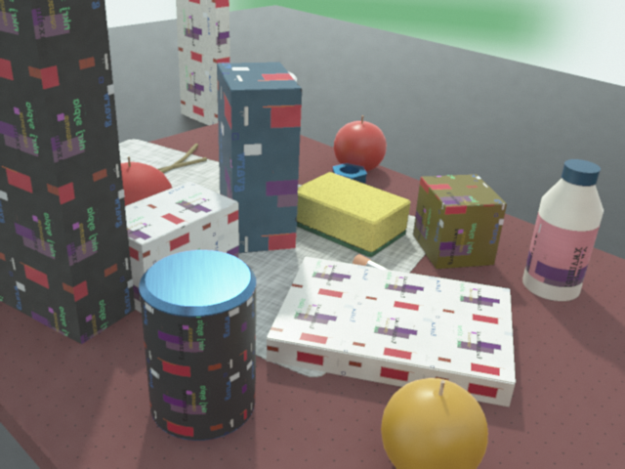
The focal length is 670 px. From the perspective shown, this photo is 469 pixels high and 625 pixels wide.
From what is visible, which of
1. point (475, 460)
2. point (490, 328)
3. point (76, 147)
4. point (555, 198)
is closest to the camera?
point (475, 460)

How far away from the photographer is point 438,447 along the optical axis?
0.392m

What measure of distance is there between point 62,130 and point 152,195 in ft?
0.619

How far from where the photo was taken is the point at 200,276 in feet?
1.395

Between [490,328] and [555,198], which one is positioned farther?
[555,198]

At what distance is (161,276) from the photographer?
1.388 ft

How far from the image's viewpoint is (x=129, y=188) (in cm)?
62.8

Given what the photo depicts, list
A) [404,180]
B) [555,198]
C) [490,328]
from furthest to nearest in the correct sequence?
[404,180]
[555,198]
[490,328]

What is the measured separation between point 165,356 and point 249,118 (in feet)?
0.853

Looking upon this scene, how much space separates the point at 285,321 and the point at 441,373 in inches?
5.03

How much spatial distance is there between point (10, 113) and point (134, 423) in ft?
0.754

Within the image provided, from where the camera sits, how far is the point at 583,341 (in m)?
0.567

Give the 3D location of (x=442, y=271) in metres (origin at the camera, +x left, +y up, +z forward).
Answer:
(-0.128, -0.036, 0.656)

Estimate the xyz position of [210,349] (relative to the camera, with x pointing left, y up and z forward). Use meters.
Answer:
(0.063, -0.070, 0.409)

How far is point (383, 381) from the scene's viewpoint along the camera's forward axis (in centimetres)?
50.6

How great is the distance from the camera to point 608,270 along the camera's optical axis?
0.673 m

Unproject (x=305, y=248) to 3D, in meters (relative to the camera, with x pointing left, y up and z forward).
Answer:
(0.007, -0.014, 0.680)

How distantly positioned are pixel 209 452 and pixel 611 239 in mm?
2527

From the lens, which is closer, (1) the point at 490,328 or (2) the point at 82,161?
(2) the point at 82,161

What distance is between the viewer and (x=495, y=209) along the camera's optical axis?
635 millimetres

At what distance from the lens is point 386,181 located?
840 mm

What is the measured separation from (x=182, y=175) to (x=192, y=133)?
150mm

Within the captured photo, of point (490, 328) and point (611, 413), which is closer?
point (611, 413)
